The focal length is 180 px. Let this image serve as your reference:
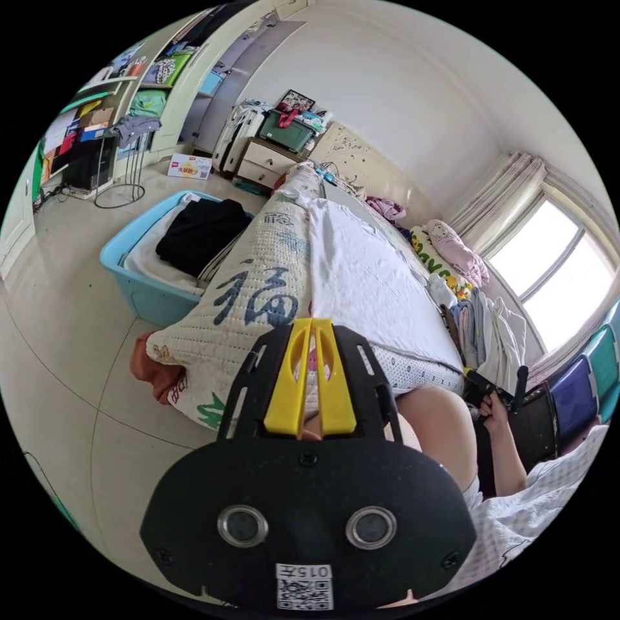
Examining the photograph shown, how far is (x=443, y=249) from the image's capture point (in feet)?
4.53

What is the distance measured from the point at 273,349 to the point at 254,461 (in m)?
0.06

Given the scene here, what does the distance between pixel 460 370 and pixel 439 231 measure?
1.71m

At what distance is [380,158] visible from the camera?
1.59 metres

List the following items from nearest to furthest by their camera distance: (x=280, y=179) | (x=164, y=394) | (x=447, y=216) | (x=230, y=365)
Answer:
(x=230, y=365) → (x=164, y=394) → (x=280, y=179) → (x=447, y=216)

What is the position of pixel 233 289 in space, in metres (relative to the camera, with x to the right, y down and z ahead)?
(-0.088, -0.030, 0.191)

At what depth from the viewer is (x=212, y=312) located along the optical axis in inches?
6.83

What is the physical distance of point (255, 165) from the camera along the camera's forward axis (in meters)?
1.30

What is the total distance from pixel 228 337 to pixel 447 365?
463 millimetres

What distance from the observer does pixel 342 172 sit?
5.605ft

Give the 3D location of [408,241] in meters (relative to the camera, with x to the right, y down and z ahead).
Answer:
(1.078, -0.825, 1.755)

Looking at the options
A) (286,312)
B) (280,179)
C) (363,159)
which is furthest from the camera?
(363,159)

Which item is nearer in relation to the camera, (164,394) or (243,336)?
(243,336)

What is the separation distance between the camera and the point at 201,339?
16.1 centimetres

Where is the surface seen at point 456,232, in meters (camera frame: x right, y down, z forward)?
(1.896, -1.084, 1.759)

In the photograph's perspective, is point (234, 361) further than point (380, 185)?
No

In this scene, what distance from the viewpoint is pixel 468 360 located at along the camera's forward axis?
473mm

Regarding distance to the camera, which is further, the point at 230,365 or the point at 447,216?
the point at 447,216

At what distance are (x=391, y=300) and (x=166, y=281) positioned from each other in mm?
520

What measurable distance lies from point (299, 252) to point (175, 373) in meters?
0.29

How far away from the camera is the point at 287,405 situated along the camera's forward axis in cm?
6.7

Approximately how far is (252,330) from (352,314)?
13.6cm

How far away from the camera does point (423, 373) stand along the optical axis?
291mm
